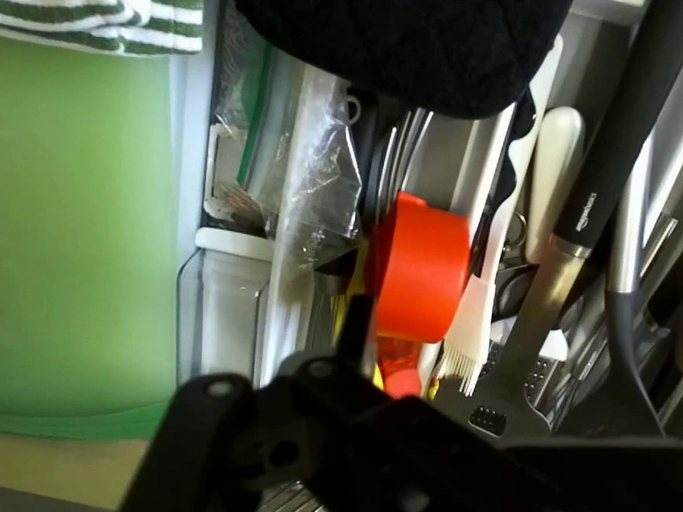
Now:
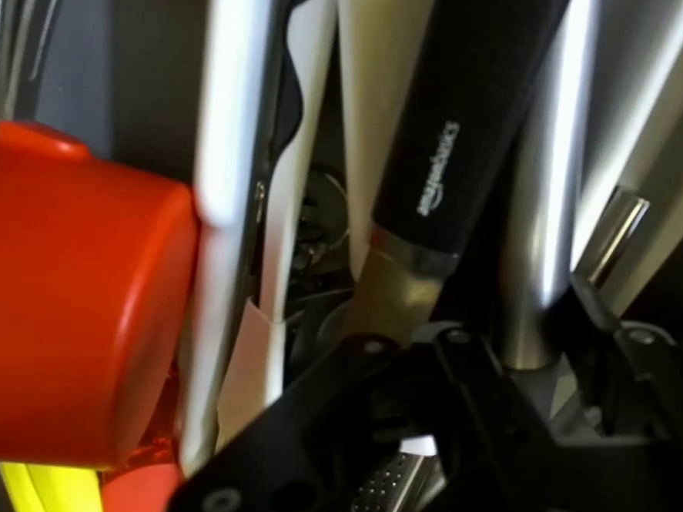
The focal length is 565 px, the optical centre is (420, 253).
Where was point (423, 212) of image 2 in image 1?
[578, 229]
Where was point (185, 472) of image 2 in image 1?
[422, 372]
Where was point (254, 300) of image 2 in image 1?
[477, 274]
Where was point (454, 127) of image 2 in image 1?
[594, 194]
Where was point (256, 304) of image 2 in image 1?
[478, 276]
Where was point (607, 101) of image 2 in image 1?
[655, 179]
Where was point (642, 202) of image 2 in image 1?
[674, 220]
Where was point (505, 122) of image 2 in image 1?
[614, 191]
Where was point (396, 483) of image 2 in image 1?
[540, 378]
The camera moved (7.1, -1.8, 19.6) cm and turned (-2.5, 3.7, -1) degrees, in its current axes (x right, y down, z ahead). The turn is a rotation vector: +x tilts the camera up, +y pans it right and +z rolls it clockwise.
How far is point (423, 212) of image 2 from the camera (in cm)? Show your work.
In image 1: (578, 229)
Lens distortion: small
Corrected for the turn = (578, 229) rotated by (2.5, -3.7, 1) degrees = (540, 207)
Disparity in x = 540 - 423 = 117 px
Pixels from centre = 540 - 420 = 120 px
Depth = (focal length * move right - pixels from centre * move ahead) / disparity = (565 * 7.1 - 120 * 19.6) / 117 = (4011.5 - 2352) / 117 = 1659.5 / 117 = 14.2 cm
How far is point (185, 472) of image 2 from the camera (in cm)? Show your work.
In image 1: (422, 372)
Lens distortion: small
Corrected for the turn = (422, 372) rotated by (2.5, -3.7, 1) degrees = (384, 346)
Disparity in x = 384 - 185 = 199 px
Pixels from centre = 384 - 420 = -36 px
Depth = (focal length * move right - pixels from centre * move ahead) / disparity = (565 * 7.1 - (-36) * 19.6) / 199 = (4011.5 - (-705.6)) / 199 = 4717.1 / 199 = 23.7 cm
